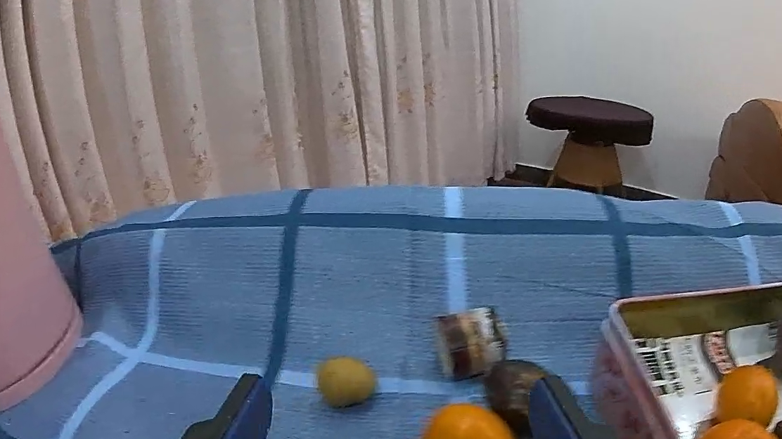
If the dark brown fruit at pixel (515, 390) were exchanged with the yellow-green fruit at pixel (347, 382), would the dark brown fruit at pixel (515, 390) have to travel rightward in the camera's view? no
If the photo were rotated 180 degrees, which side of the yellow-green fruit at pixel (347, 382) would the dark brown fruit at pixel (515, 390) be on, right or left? left
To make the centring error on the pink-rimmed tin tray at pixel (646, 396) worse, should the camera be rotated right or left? left
